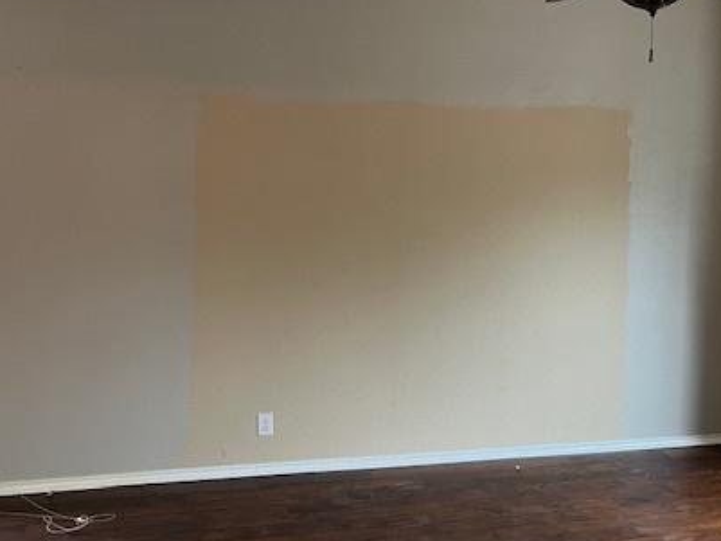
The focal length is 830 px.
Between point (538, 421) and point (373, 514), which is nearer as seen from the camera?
point (373, 514)

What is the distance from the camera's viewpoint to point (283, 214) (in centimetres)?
412

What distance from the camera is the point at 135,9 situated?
3.90 m

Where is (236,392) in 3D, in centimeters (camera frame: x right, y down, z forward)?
(-61, 61, 414)

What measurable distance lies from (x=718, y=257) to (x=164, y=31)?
3.20m

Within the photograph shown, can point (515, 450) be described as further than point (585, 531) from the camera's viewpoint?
Yes

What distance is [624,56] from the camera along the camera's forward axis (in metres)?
4.39

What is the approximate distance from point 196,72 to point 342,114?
725 mm

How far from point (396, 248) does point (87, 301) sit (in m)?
1.52

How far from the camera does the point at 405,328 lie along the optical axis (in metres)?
4.29

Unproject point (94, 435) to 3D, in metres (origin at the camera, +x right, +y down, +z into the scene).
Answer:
(-1.27, 0.79, 4.03)

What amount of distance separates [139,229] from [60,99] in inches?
26.9

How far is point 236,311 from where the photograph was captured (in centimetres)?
411

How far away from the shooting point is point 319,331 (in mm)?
4199

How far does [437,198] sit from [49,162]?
1.88 metres

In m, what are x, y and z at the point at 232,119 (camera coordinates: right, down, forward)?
(-0.61, -0.73, 4.02)

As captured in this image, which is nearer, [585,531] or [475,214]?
[585,531]

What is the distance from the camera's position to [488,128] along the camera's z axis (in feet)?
14.1

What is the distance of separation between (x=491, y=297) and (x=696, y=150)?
4.70 feet

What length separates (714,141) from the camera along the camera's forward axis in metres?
4.52

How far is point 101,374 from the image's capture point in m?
4.01
